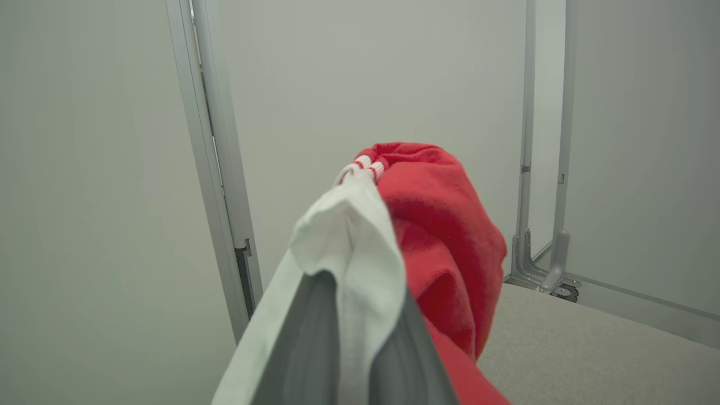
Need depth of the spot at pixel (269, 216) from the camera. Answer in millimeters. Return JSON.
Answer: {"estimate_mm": 501}
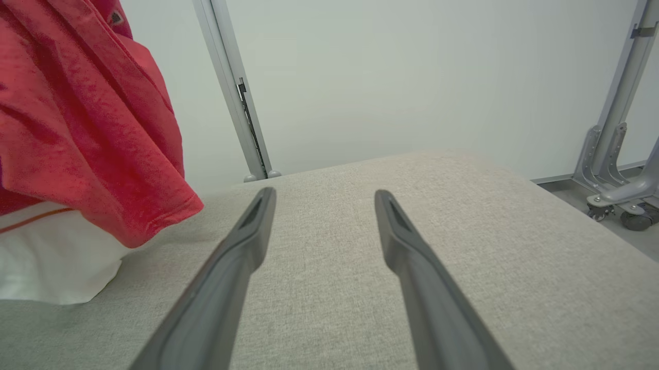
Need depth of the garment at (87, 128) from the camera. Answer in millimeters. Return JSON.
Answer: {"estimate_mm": 189}
